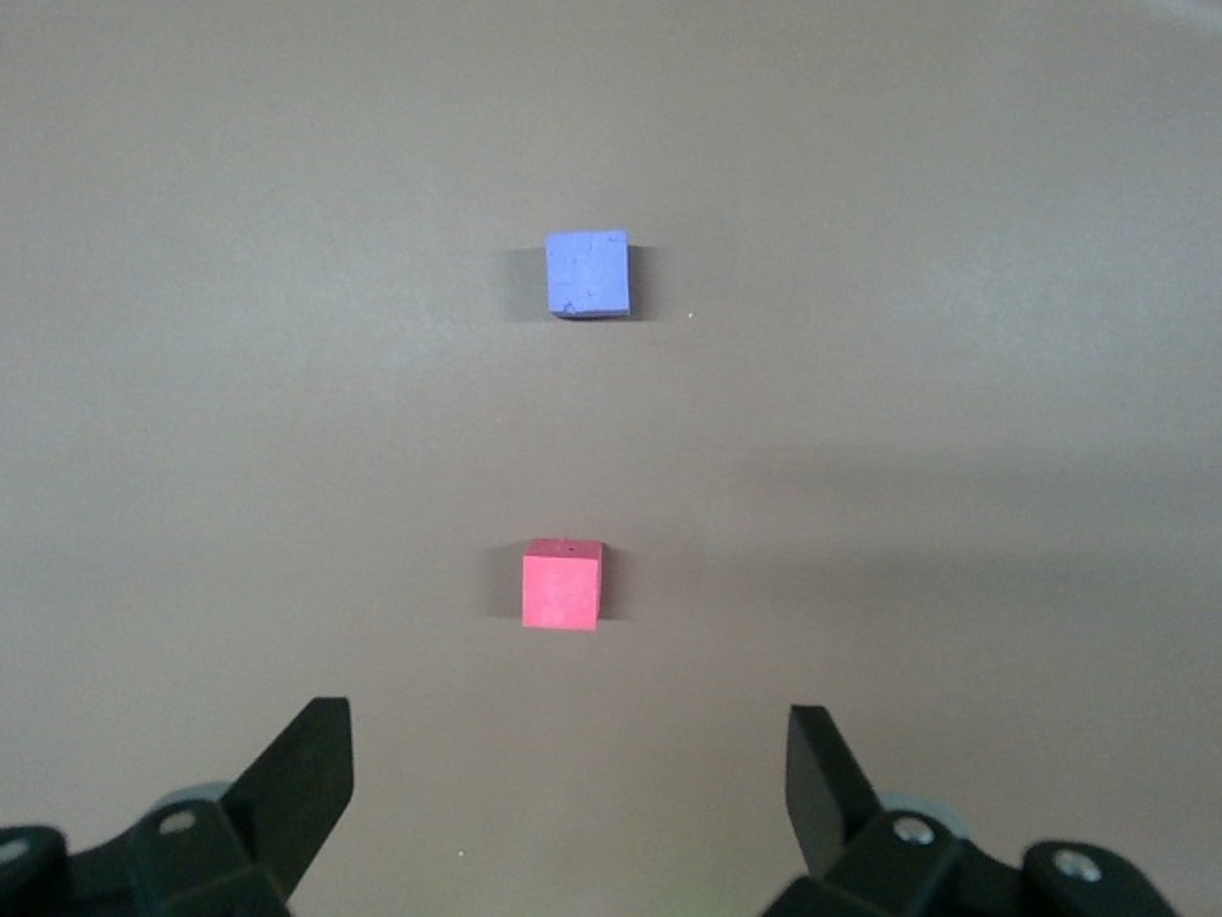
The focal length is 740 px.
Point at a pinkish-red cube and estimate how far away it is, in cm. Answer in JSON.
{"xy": [564, 585], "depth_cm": 58.8}
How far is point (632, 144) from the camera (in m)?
0.60
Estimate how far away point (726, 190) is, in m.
0.60
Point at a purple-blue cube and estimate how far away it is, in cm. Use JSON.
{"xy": [587, 276], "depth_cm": 55.9}
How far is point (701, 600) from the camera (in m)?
0.65
